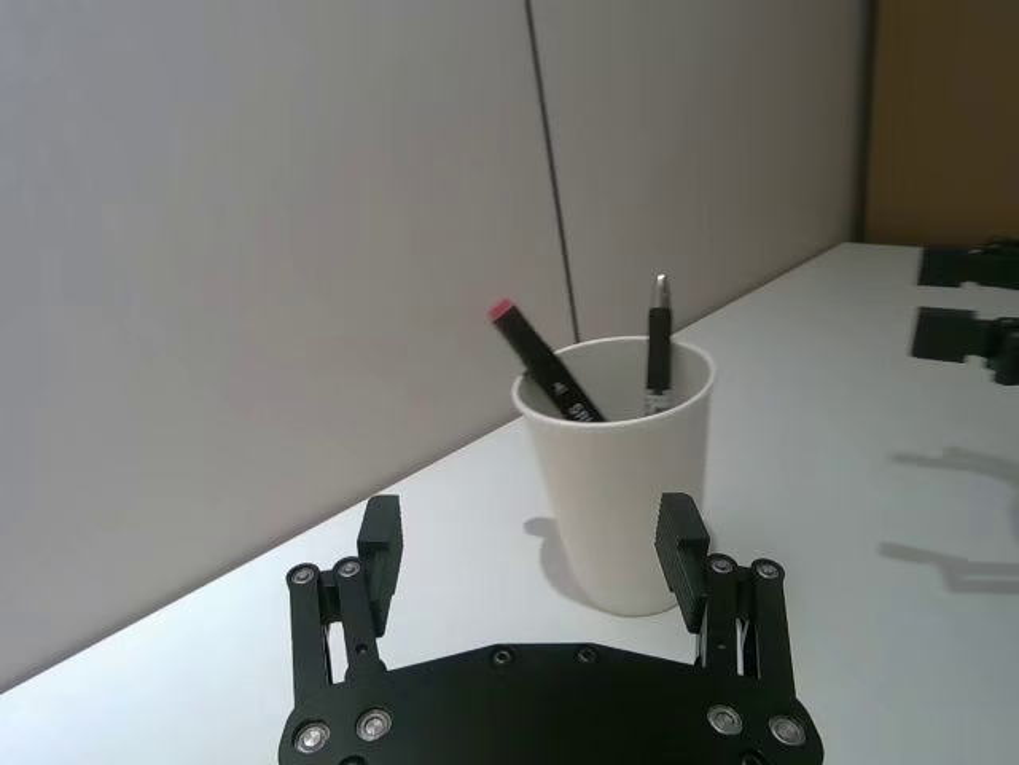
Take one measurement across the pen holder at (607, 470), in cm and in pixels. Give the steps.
Actual span ≈ 13.1 cm
Edges: (594, 603), (617, 338)
Apparent span = √((617 − 594)² + (603 − 338)²) = 266 px
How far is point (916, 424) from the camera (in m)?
0.398
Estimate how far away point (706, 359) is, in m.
0.274
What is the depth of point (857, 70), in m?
0.678
